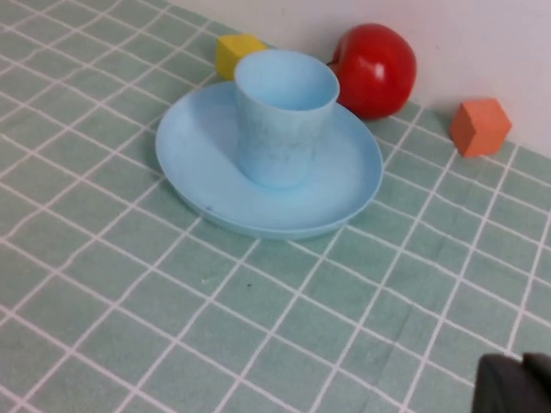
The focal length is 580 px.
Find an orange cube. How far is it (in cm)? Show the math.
Position in the image: (480, 125)
Edge pixels: (478, 99), (482, 154)
Size in pixels = √((482 - 478)² + (154 - 99)²) = 55 px
Physical size ≈ 5.2 cm
Depth = focal length × physical size / size in pixels = 580 × 5.2 / 55 = 54.8 cm
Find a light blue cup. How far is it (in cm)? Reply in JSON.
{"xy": [282, 115], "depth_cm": 40.4}
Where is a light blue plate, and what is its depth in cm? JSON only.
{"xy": [199, 158], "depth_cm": 48.3}
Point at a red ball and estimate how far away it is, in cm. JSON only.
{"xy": [375, 70], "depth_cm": 50.6}
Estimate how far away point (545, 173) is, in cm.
53.5
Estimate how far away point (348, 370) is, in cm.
37.1
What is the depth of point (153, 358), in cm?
35.9
